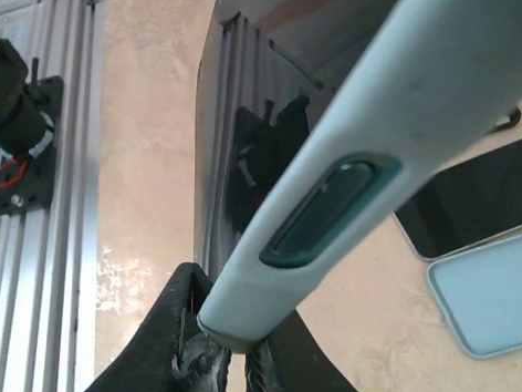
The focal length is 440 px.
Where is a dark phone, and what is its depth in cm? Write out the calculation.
Location: (514, 184)
Endpoints: (471, 160), (499, 233)
Apparent size = sqrt((499 - 471)^2 + (233 - 160)^2) = 78 px
Physical size: about 6.9 cm
Distance from the camera = focal length * physical size / apparent size = 440 * 6.9 / 78 = 38.9 cm
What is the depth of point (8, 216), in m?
0.493
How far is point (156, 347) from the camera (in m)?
0.067
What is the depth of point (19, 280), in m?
0.444
